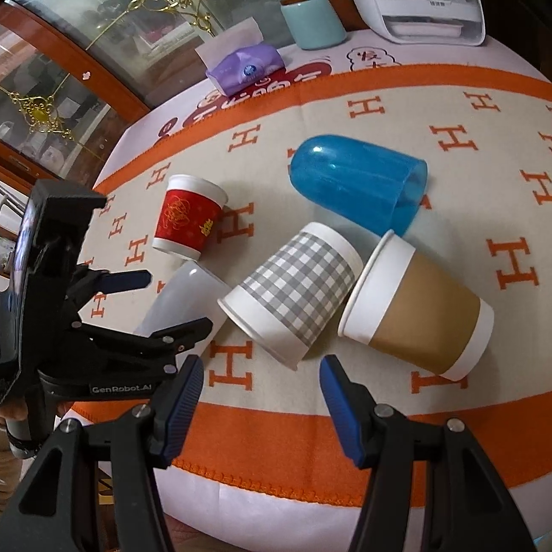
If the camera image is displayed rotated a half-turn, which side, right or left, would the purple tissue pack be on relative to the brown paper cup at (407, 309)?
Right.

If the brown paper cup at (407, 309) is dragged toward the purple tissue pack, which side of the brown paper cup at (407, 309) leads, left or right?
Left.

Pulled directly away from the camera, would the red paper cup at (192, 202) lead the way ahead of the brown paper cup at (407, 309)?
Yes.

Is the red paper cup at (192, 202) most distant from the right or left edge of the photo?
Right.

